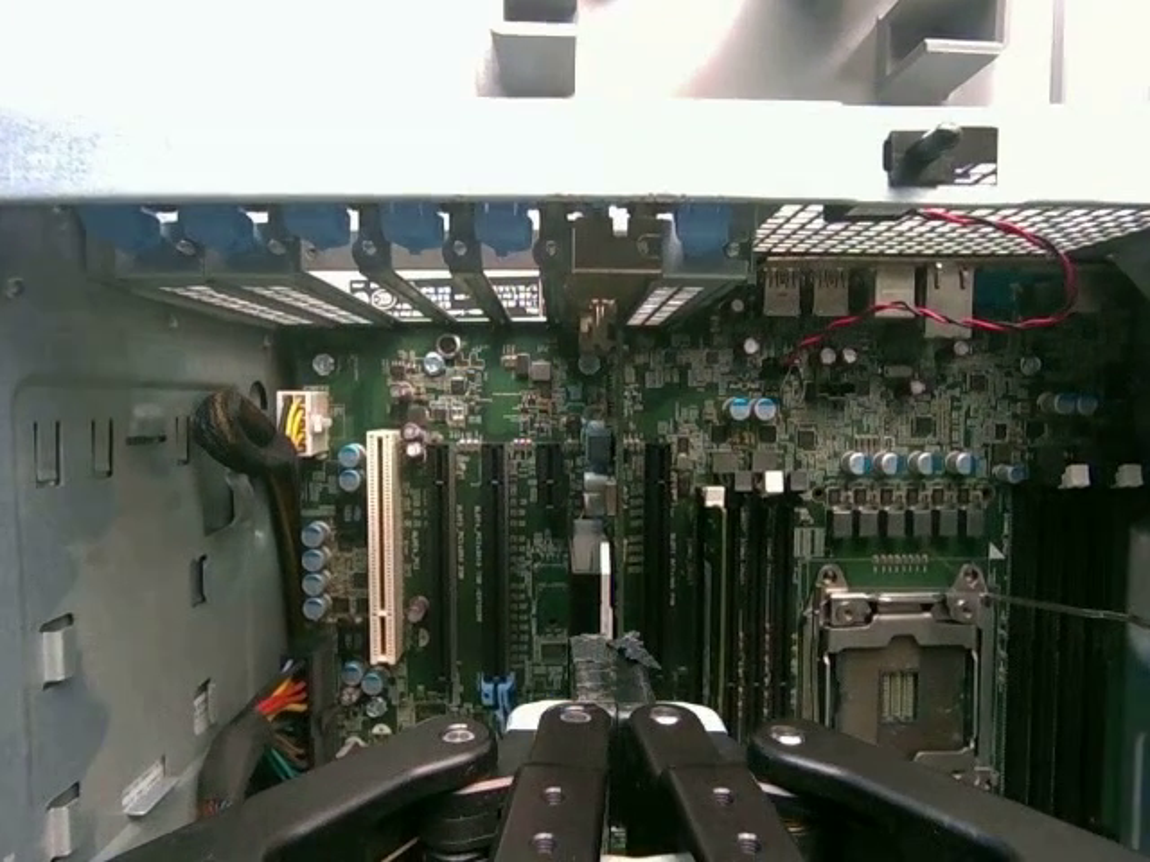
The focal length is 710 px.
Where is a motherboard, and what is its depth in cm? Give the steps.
Pixel: (705, 485)
Edge pixels: (301, 500), (1012, 530)
Apparent size = √((1012 - 301)² + (530 - 500)²) = 712 px
Actual size ≈ 27.5 cm
Distance from the camera = focal length × actual size / apparent size = 710 × 27.5 / 712 = 27.4 cm
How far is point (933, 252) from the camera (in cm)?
23.0
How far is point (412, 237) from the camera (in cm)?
14.9
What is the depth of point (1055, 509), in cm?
27.1
